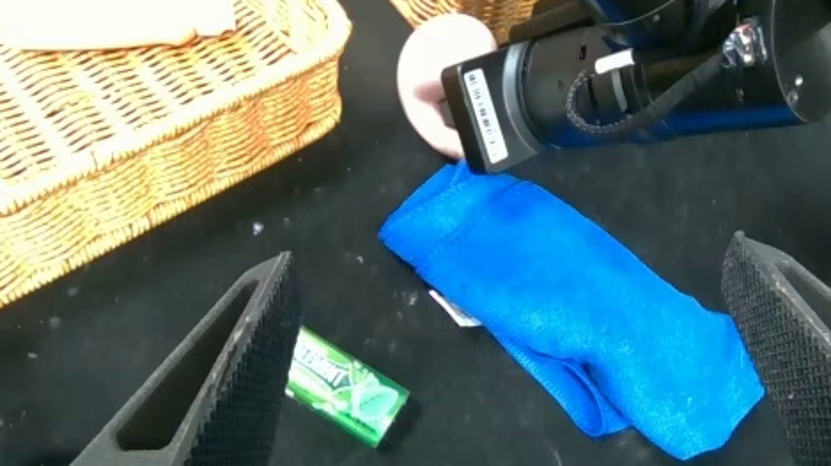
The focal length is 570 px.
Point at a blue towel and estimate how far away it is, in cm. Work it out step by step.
Location: (636, 357)
Opposite edges: (407, 201), (733, 428)
Apparent span = sqrt((733 - 407)**2 + (428 - 201)**2) = 397 px
Actual span ~ 19.7 cm
Distance from the camera = focal length * actual span / apparent span = 570 * 19.7 / 397 = 28.3 cm
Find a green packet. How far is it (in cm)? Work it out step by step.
Location: (337, 385)
Opposite edges: (324, 413), (356, 360)
Apparent span = sqrt((356 - 324)**2 + (413 - 360)**2) = 62 px
Actual span ~ 2.8 cm
Distance from the camera = focal length * actual span / apparent span = 570 * 2.8 / 62 = 25.7 cm
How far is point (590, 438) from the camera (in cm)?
30.1
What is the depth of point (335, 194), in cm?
32.7
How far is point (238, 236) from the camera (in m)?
0.30
